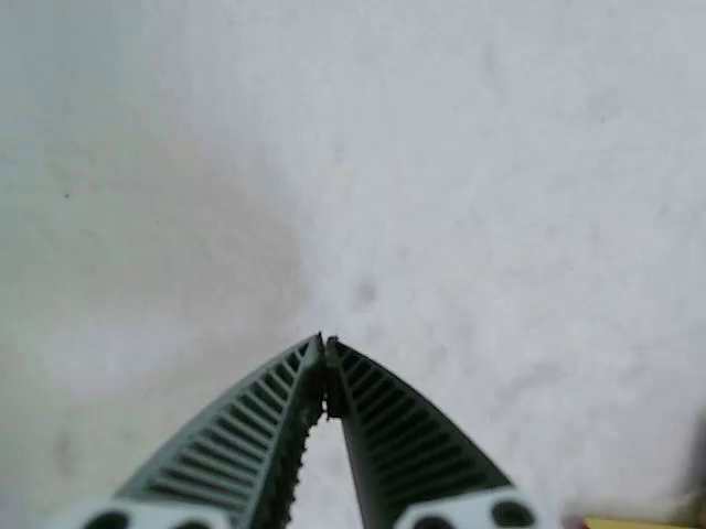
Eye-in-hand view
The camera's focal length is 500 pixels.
Prompt: What's the z-distance of point (380, 281) from the camera? No need to be exact.
Response: 141 millimetres

Prompt: Looking from the camera, how much further away is point (106, 201) than point (186, 495)? No need to be exact.
Response: 56 millimetres

Prompt: Looking at this photo, what's the depth of point (438, 328)? No need to be exact.
Response: 143 millimetres

